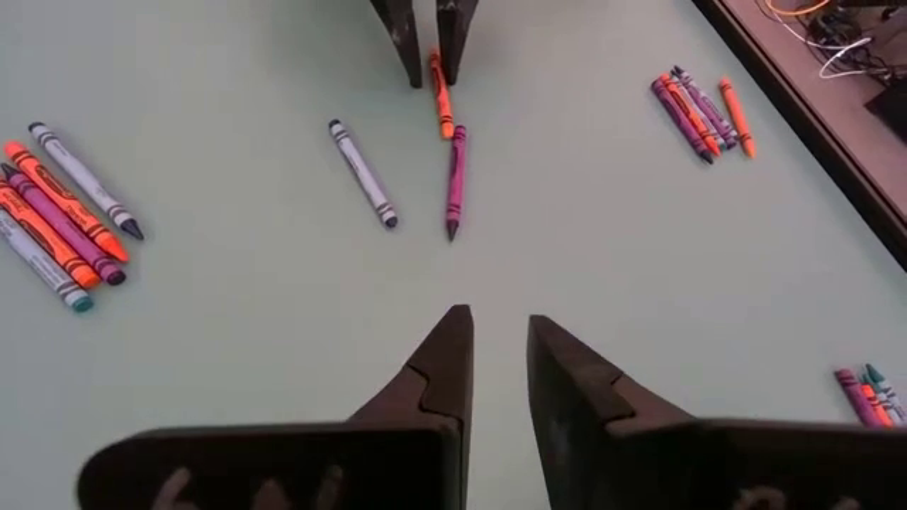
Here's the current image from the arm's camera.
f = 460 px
**Question:** For the orange crayon located at 23,157 to stay on its side of the gripper but get farther away, must it move left or right in the camera's view?
**Answer:** left

**Question:** If the image were flipped so that left becomes right, which side of the orange crayon located at 23,157 would the pink crayon located at 458,153 be on, left or right?
**Answer:** left

**Question:** If I flick the purple crayon located at 87,248 sideways toward whichever left-or-right border of the image is closest, does it go left or right?
**Answer:** left

**Question:** After a horizontal mirror of the image, is the purple crayon located at 87,248 found to the left or right of the pink crayon located at 458,153?
**Answer:** right

